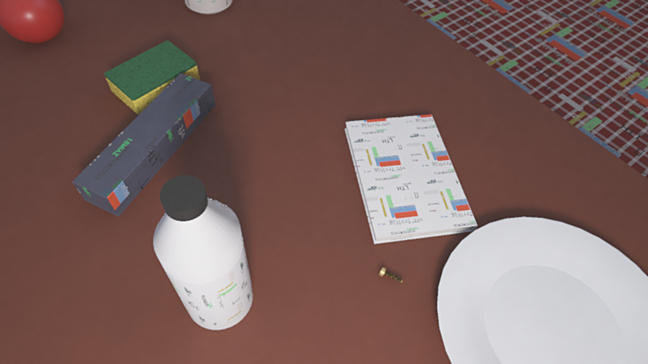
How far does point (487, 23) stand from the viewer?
5.856ft

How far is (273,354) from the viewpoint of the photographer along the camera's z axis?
1.418 feet

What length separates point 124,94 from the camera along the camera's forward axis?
582 millimetres

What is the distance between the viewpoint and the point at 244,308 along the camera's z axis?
1.431 feet

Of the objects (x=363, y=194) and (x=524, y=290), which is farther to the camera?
(x=363, y=194)

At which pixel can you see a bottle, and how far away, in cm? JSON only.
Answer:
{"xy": [203, 254], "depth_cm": 32.9}

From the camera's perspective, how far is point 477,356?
431 mm

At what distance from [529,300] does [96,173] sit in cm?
48.4

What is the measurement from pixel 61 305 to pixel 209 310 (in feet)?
0.546

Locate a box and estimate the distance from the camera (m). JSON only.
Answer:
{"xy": [145, 145], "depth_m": 0.521}

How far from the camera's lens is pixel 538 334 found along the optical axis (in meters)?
0.454

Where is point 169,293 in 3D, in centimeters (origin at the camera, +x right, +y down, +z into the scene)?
(-15.8, 11.4, 46.1)

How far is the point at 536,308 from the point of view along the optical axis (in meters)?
0.470

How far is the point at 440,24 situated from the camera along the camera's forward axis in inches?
69.49

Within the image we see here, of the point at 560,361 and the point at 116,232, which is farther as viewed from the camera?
the point at 116,232

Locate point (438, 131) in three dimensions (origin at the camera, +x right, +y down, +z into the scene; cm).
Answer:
(15.5, -6.9, 61.2)

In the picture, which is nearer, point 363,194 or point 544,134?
point 363,194

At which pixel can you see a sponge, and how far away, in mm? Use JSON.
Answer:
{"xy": [149, 74], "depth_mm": 598}

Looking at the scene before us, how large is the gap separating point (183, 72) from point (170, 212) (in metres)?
0.363

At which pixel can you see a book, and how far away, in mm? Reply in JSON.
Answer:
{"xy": [407, 179], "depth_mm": 545}

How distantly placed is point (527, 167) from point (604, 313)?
0.195m
